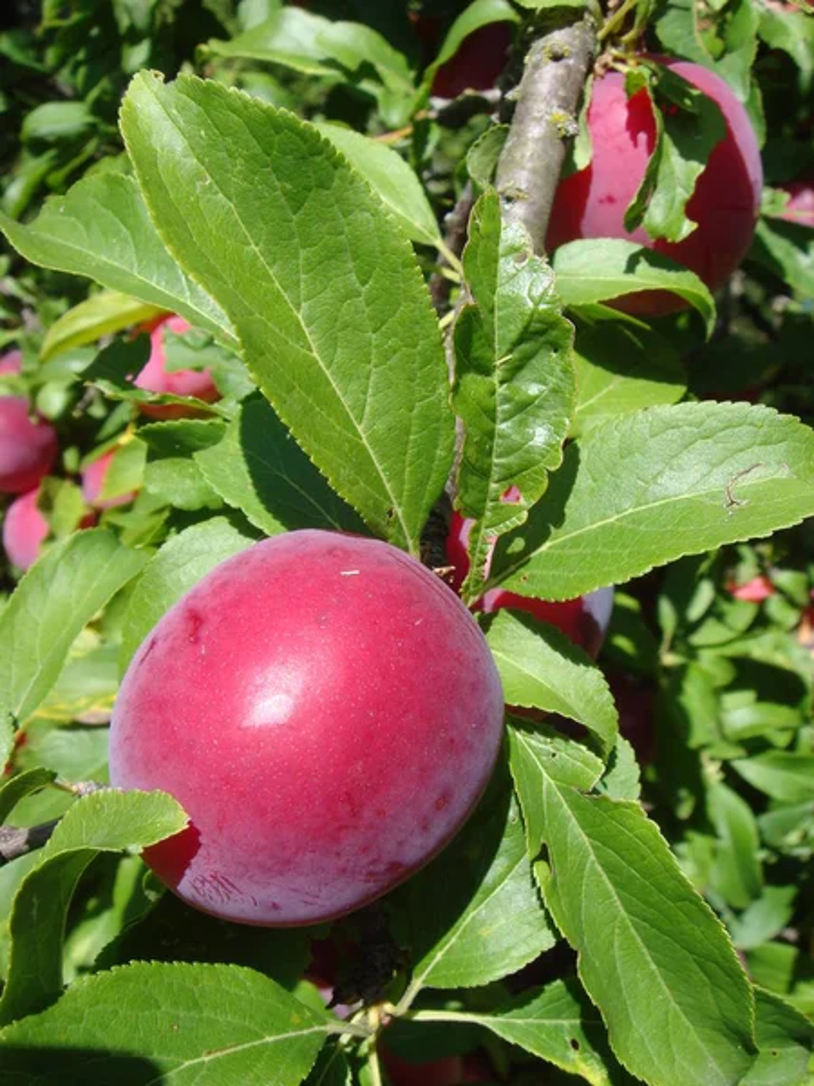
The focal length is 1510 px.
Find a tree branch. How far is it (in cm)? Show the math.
Location: (545, 123)
Edges: (536, 250), (570, 24)
Span in the image = sqrt((570 - 536)^2 + (250 - 24)^2) = 229 px
Real span ≈ 3.6 cm
Distance from the camera = focal length * real span / span in the image = 1510 * 3.6 / 229 = 23.7 cm
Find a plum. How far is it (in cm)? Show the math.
Location: (310, 726)
Edges: (187, 900), (422, 567)
Span in the image = sqrt((422 - 187)^2 + (900 - 567)^2) = 408 px
Real span ≈ 5.0 cm
Distance from the camera = focal length * real span / span in the image = 1510 * 5.0 / 408 = 18.5 cm
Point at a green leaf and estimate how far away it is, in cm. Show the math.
Location: (304, 288)
Edges: (149, 75), (435, 498)
Span in the image = sqrt((435 - 149)^2 + (498 - 75)^2) = 511 px
Real span ≈ 6.5 cm
Distance from the camera = focal length * real span / span in the image = 1510 * 6.5 / 511 = 19.2 cm
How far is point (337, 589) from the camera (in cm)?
19.0
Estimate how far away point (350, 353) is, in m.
0.20
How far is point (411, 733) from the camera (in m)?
0.19
